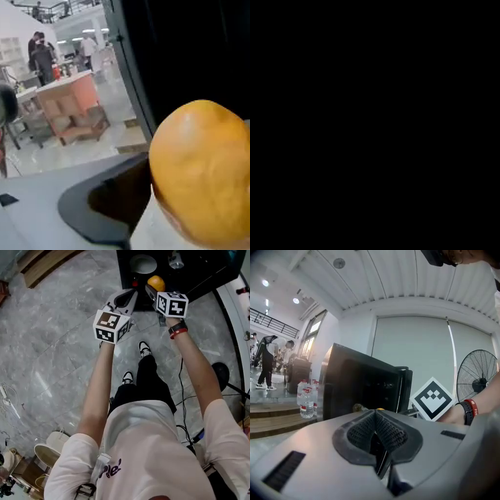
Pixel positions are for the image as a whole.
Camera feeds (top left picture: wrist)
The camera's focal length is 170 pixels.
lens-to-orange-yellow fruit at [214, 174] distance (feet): 0.2
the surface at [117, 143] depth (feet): 7.4
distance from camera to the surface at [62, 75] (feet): 8.4
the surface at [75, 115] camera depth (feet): 7.9
